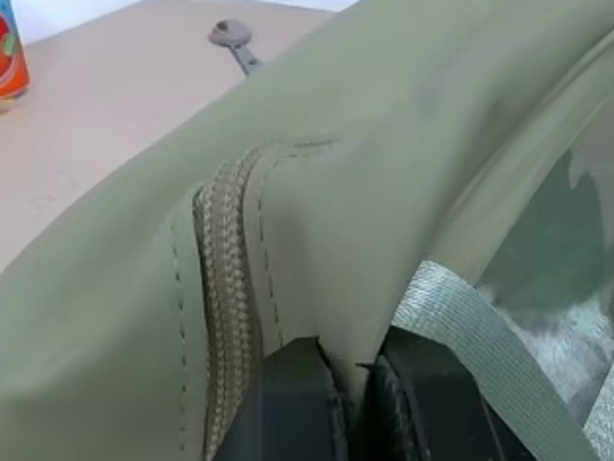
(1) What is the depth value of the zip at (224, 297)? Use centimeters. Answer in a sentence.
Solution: The estimated depth of the zip at (224, 297) from the camera is 10.0 cm.
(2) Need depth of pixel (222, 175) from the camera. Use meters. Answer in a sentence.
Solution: The distance from the camera to pixel (222, 175) is 0.107 m.
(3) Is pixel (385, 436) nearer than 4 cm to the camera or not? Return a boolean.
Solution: false
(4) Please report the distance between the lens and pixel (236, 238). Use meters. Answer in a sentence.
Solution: The distance between the lens and pixel (236, 238) is 0.100 m.
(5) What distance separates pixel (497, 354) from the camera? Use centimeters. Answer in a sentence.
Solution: The camera is separated from pixel (497, 354) by 11.0 cm.
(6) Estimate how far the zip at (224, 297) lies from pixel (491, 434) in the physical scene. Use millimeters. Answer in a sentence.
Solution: A string stretched from pixel (491, 434) to the zip at (224, 297) would measure 43 mm.
